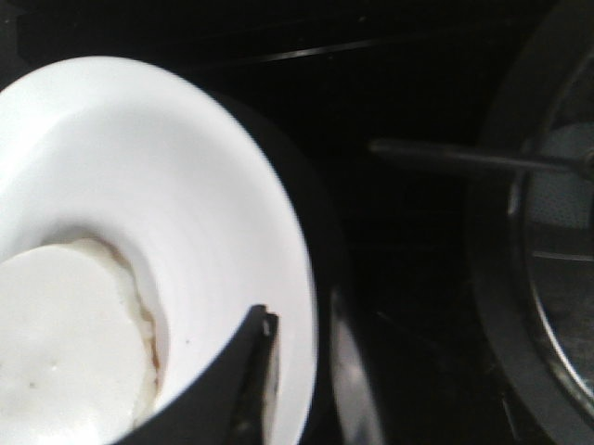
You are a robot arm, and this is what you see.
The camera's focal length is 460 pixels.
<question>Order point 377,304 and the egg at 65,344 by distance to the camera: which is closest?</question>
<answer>point 377,304</answer>
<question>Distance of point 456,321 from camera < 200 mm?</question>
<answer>yep</answer>
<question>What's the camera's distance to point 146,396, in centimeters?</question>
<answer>~17.5 cm</answer>
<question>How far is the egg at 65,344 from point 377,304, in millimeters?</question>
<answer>~128 mm</answer>
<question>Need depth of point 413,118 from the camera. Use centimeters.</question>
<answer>~15.5 cm</answer>
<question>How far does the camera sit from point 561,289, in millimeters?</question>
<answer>~129 mm</answer>
